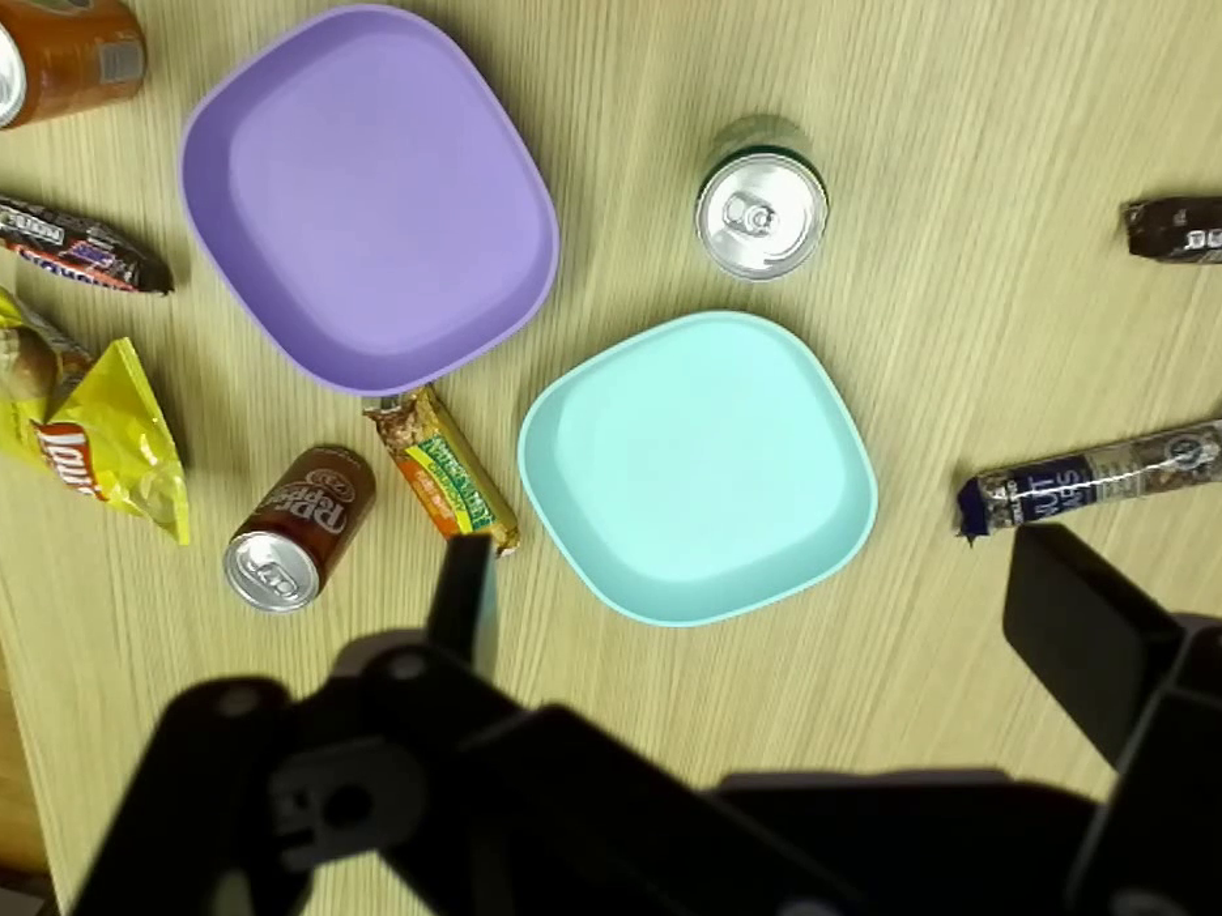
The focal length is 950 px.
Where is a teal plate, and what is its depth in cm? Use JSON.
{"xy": [695, 468], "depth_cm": 57.3}
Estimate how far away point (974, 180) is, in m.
0.482
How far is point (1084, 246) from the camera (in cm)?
49.0
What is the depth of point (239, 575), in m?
0.525
